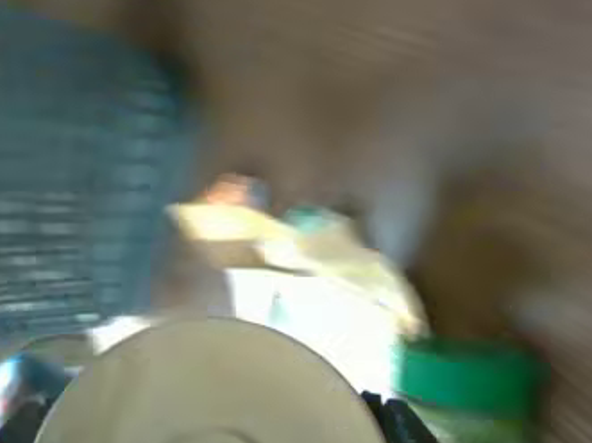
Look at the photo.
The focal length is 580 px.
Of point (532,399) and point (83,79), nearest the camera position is point (532,399).
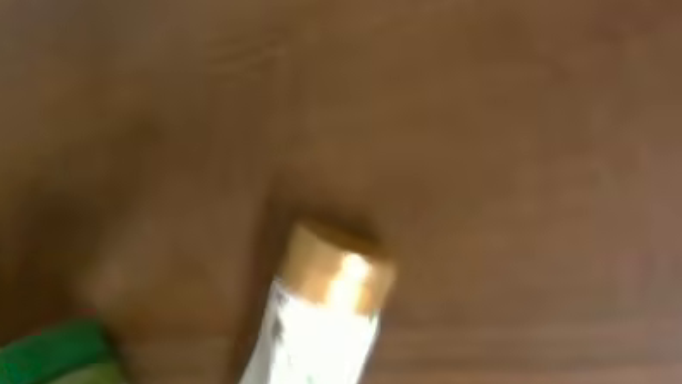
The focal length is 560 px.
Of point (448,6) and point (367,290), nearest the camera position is point (367,290).
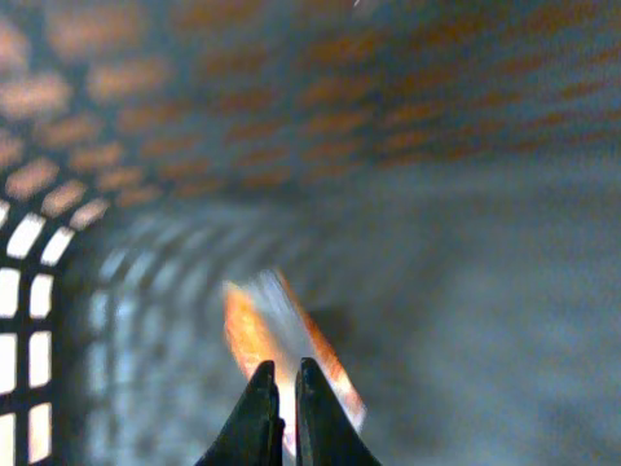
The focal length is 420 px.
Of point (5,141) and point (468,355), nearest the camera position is point (5,141).
